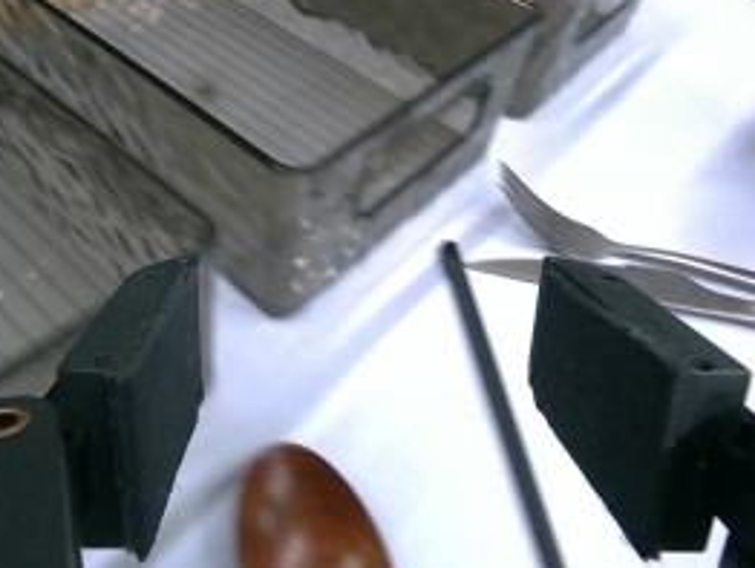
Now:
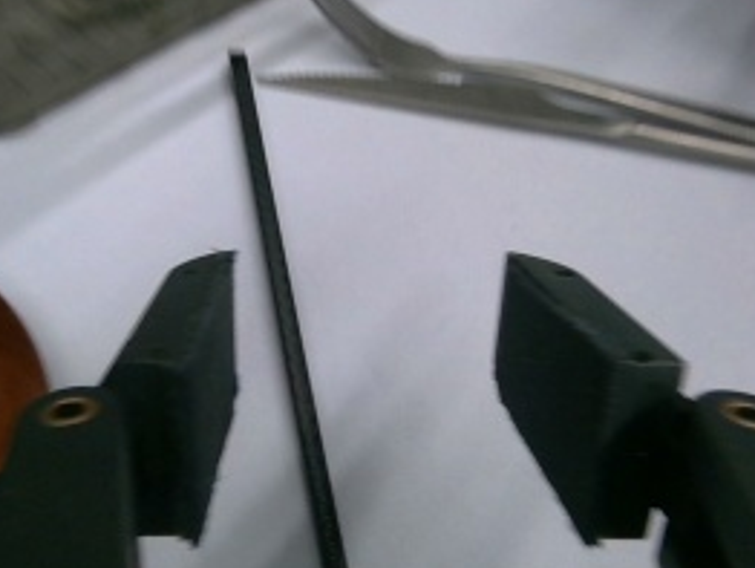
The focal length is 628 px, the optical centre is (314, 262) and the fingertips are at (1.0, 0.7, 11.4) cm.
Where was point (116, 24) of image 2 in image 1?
[370, 229]
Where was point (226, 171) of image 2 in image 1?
[456, 350]
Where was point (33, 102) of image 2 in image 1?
[310, 293]
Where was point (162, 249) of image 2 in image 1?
[423, 422]
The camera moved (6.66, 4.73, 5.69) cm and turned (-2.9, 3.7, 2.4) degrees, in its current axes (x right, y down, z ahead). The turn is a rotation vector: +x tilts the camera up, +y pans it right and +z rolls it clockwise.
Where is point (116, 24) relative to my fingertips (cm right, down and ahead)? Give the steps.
Match in image 1: (370, 229)
Lens distortion: small
Corrected for the turn = (370, 229) rotated by (2.9, -3.7, -2.4) degrees = (327, 196)
Disparity in x = 327 - 116 = 211 px
Pixels from centre = 327 - 314 = 13 px
Depth = (focal length · move right - pixels from centre · move ahead) / disparity = (628 · 6.66 - 13 · 5.69) / 211 = (4182.48 - 73.97) / 211 = 4108.51 / 211 = 19.5 cm
Right of the camera = (x - centre x) · depth / focal length = (116 - 314) · 19.5 / 628 = -6.1 cm
Down from the camera = (y - centre y) · depth / focal length = (24 - 262) · 19.5 / 628 = -7.4 cm
Offset = (right, down, depth) - fingertips = (-6.1, -7.4, 19.5) - (1.0, 0.7, 11.4) = (-7.1, -8.1, 8.1) cm
Between the fingers? no
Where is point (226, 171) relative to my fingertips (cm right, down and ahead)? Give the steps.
Match in image 1: (456, 350)
Lens distortion: small
Corrected for the turn = (456, 350) rotated by (2.9, -3.7, -2.4) degrees = (416, 312)
Disparity in x = 416 - 226 = 190 px
Pixels from centre = 416 - 314 = 102 px
Depth = (focal length · move right - pixels from centre · move ahead) / disparity = (628 · 6.66 - 102 · 5.69) / 190 = (4182.48 - 580.38) / 190 = 3602.1 / 190 = 19.0 cm
Right of the camera = (x - centre x) · depth / focal length = (226 - 314) · 19.0 / 628 = -2.7 cm
Down from the camera = (y - centre y) · depth / focal length = (171 - 262) · 19.0 / 628 = -2.8 cm
Offset = (right, down, depth) - fingertips = (-2.7, -2.8, 19.0) - (1.0, 0.7, 11.4) = (-3.7, -3.5, 7.6) cm
Between the fingers? no
